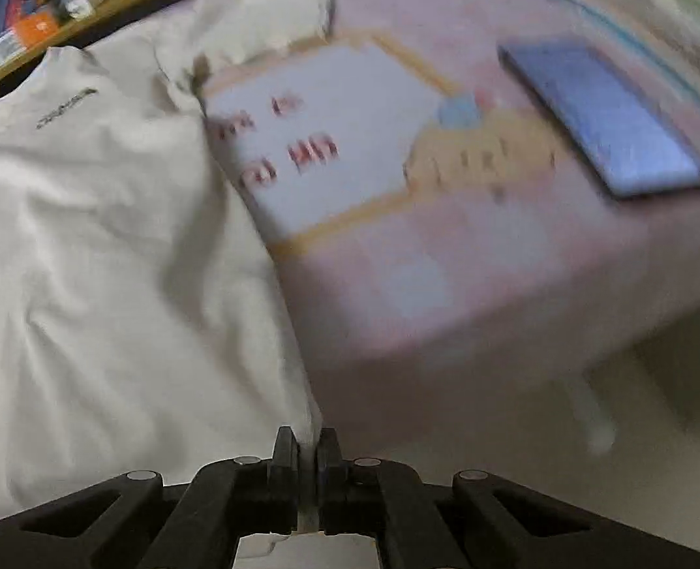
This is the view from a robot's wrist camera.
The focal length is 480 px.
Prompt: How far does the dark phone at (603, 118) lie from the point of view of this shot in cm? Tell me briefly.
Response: The estimated depth of the dark phone at (603, 118) from the camera is 25.4 cm.

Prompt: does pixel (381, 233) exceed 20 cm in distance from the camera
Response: yes

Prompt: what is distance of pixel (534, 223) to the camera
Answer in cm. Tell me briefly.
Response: The camera is separated from pixel (534, 223) by 23.3 cm.

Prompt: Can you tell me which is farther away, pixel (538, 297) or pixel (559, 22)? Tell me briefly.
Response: Comparing pixel (559, 22) and pixel (538, 297), the more distant object is pixel (559, 22).

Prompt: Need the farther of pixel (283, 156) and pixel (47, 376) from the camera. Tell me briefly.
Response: Comparing pixel (47, 376) and pixel (283, 156), the more distant object is pixel (283, 156).

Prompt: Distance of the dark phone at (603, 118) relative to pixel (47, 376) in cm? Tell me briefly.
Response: From pixel (47, 376) to the dark phone at (603, 118) it is 34.6 cm.

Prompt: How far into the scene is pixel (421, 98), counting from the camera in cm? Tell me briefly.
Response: The distance from the camera to pixel (421, 98) is 30.7 cm.

